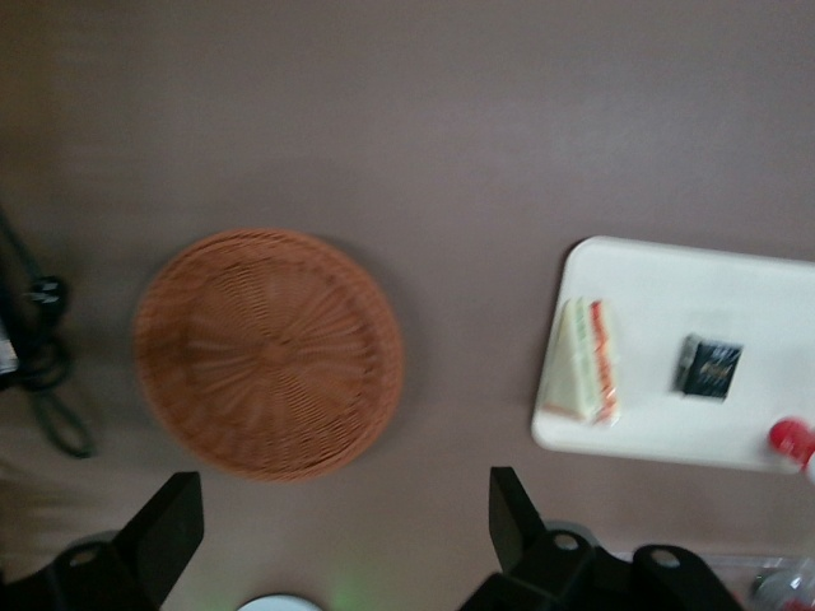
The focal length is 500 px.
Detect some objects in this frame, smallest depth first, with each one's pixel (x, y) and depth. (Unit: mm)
brown wicker basket: [273, 354]; 578 mm
small black box: [707, 368]; 581 mm
white rectangular tray: [657, 295]; 581 mm
sandwich: [580, 382]; 592 mm

